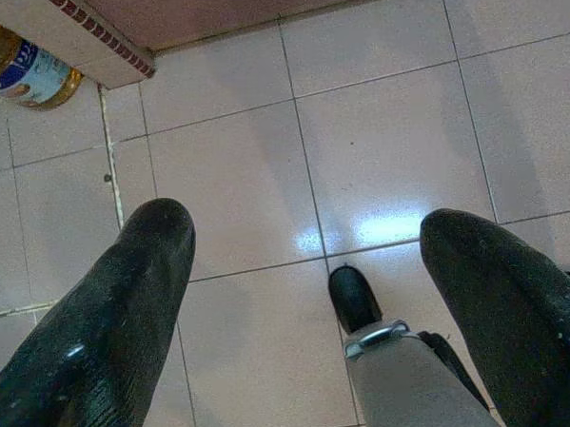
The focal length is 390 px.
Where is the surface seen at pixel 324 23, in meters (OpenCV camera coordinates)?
(0.070, -0.333, 0.666)

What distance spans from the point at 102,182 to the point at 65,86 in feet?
0.634

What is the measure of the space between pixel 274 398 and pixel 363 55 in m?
0.618

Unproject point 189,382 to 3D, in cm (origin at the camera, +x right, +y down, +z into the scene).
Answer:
(-17.6, 31.4, 71.9)

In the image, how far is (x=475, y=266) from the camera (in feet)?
0.257

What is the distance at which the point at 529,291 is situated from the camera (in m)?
0.064

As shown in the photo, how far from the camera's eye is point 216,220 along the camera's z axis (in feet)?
2.341

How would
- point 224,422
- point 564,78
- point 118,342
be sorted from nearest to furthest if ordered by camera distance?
1. point 118,342
2. point 564,78
3. point 224,422

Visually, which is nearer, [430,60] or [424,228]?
[424,228]

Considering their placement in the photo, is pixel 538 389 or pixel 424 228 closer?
pixel 538 389

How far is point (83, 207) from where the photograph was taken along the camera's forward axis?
769mm

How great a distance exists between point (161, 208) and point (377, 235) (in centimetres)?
59.0

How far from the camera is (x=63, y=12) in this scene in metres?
0.531

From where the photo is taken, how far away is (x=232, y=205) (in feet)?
2.323

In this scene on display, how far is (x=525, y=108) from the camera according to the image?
0.613 m

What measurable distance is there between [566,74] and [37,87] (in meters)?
0.898

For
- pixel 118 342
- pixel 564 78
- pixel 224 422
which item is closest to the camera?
pixel 118 342

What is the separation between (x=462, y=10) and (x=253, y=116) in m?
0.395

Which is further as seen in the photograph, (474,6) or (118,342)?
(474,6)

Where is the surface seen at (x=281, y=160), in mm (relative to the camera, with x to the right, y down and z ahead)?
(-7, -95, 687)

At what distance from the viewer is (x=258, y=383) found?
0.687m

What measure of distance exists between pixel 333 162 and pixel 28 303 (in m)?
0.692

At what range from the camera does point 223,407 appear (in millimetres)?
703
